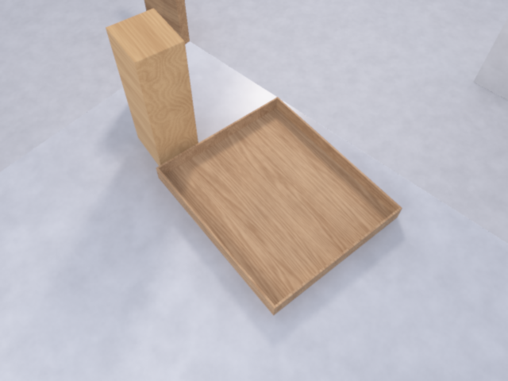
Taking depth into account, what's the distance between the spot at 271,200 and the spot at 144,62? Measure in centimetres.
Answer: 31
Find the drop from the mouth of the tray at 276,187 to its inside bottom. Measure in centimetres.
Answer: 3
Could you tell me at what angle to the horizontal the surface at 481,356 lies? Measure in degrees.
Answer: 0
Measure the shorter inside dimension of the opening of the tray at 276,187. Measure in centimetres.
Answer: 27
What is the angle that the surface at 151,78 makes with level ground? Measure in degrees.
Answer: 90
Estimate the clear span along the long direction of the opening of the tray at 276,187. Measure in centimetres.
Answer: 31
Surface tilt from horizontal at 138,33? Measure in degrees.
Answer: 0
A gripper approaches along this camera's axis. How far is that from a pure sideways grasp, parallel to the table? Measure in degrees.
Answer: 57
